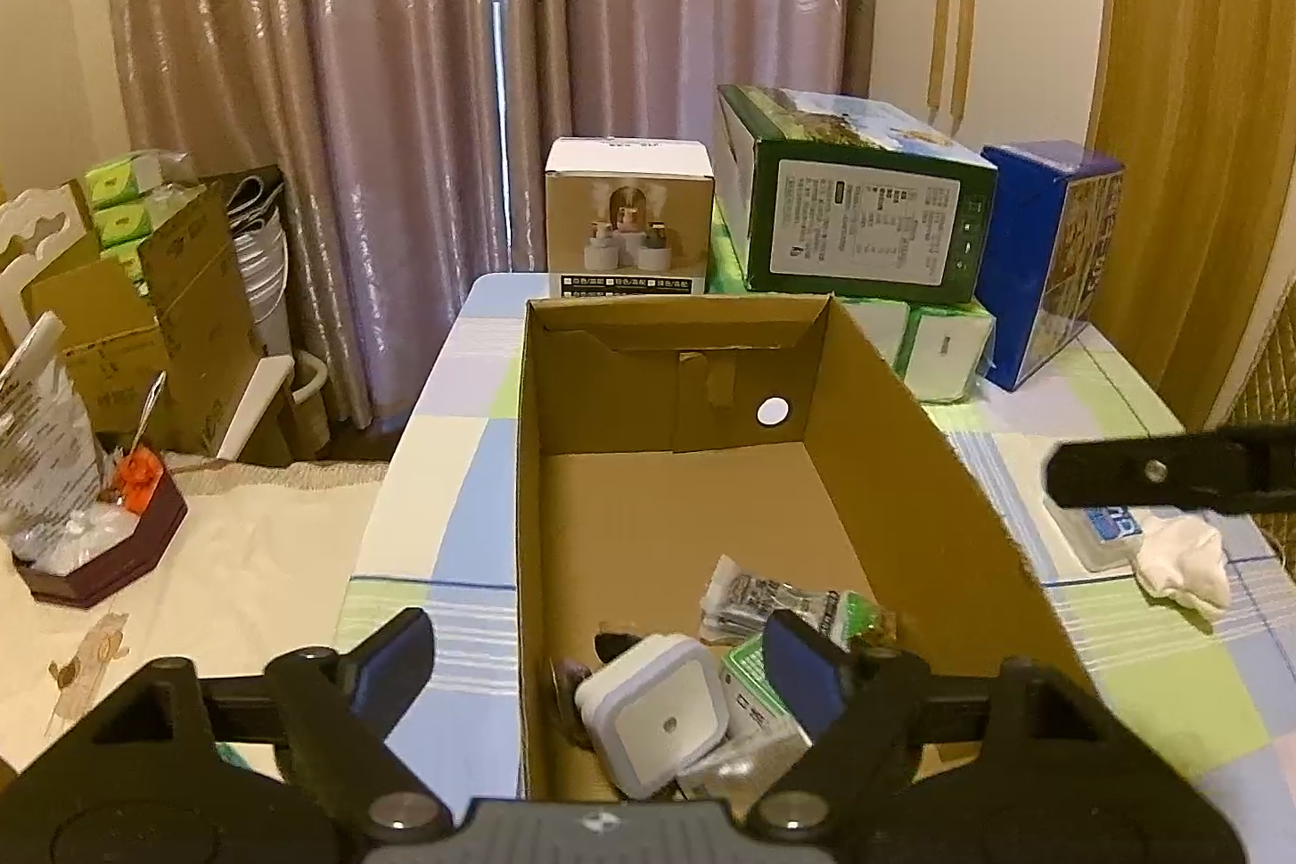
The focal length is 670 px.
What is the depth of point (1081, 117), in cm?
58.3
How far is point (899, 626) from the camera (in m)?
0.35
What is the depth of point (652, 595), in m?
0.40
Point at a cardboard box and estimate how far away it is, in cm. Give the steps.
Position in the image: (629, 203)
Edges: (546, 217), (709, 217)
Size in pixels = 709 − 546 = 163 px
Physical size ≈ 12.9 cm
Distance from the camera = focal length × physical size ÷ size in pixels = 670 × 12.9 ÷ 163 = 53.0 cm
